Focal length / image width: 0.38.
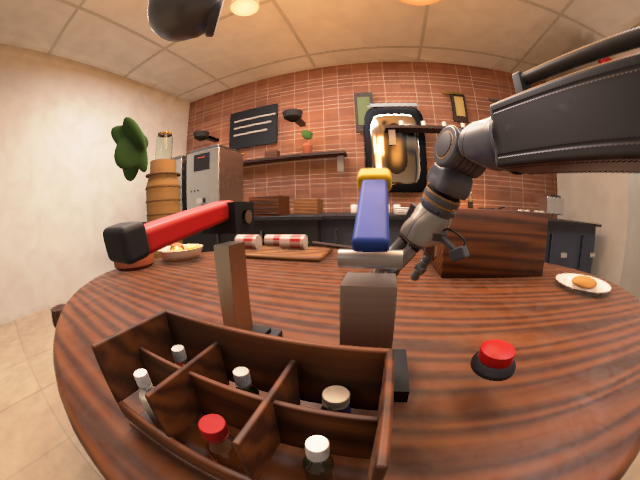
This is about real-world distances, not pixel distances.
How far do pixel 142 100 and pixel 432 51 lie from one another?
5067 mm

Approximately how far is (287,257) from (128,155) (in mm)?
978

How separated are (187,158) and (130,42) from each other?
2134 millimetres

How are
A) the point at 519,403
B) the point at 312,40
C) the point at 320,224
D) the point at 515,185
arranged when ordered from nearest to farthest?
1. the point at 519,403
2. the point at 320,224
3. the point at 312,40
4. the point at 515,185

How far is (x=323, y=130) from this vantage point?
3713 millimetres

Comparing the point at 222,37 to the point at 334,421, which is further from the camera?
the point at 222,37

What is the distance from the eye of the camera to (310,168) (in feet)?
12.663

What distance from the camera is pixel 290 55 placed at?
10.236 feet

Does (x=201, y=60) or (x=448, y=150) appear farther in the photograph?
(x=201, y=60)

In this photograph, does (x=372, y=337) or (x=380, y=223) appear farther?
(x=380, y=223)

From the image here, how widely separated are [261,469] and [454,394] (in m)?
0.277

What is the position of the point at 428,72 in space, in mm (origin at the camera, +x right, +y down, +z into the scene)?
(1810, -2795, 3101)

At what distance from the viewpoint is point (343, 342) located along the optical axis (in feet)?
0.907

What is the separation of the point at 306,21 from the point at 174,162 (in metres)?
2.468

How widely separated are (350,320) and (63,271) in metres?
4.042

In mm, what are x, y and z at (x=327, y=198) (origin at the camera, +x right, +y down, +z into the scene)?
(120, -665, 3858)

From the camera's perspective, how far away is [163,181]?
74.40 inches

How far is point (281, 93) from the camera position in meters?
3.794

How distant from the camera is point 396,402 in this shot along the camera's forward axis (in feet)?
0.895

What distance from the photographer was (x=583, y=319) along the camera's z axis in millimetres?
332

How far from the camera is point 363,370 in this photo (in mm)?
211

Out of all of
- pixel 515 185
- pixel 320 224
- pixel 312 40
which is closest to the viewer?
pixel 320 224

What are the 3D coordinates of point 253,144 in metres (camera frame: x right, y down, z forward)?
(-1.182, -1.698, 3.986)
